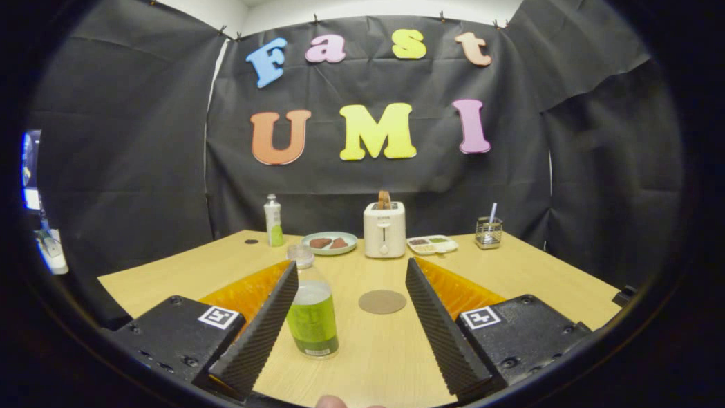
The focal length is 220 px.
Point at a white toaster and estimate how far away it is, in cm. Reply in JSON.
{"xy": [384, 229], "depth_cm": 60.7}
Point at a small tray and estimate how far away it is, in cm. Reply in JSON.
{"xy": [432, 244], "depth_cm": 65.8}
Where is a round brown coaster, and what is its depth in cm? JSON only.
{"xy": [382, 301], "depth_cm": 36.0}
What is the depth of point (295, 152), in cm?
98.6
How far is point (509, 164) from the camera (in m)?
0.873
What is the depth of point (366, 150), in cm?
95.8
